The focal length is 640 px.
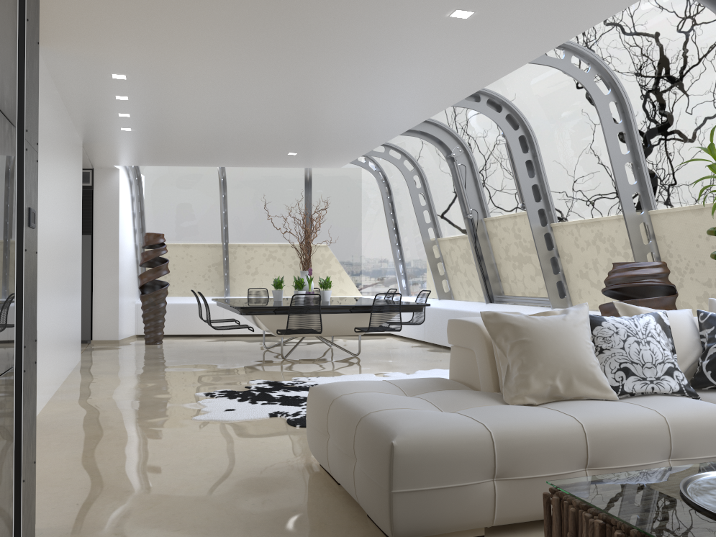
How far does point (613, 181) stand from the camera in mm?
6496

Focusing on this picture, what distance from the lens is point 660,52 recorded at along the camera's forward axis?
5399mm

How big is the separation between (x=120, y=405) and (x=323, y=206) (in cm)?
698

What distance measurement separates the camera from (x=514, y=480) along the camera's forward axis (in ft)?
8.78

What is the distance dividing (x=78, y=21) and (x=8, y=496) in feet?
11.8

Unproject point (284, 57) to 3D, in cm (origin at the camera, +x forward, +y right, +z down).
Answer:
(521, -60, -173)

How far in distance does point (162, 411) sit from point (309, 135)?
4.17 metres

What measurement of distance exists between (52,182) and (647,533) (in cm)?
568

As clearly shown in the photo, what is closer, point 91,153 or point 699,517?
point 699,517

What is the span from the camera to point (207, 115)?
7089mm

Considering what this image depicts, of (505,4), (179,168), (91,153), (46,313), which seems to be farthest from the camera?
(179,168)

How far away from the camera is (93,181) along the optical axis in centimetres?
1058

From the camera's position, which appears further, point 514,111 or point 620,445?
point 514,111

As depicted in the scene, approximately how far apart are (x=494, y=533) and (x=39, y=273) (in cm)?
413

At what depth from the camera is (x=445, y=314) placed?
31.8ft

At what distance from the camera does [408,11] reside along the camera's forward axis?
4.31 m

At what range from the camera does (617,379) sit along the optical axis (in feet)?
10.9

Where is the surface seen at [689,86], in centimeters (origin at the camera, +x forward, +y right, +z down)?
(537, 278, -153)

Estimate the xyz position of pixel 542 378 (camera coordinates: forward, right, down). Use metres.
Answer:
(3.19, 0.92, 0.55)

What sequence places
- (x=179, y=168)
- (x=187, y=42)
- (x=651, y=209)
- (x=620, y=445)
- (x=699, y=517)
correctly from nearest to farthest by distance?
(x=699, y=517), (x=620, y=445), (x=187, y=42), (x=651, y=209), (x=179, y=168)

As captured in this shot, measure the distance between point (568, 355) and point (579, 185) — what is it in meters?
4.22

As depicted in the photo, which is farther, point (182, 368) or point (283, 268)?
point (283, 268)

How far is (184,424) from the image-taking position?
478cm
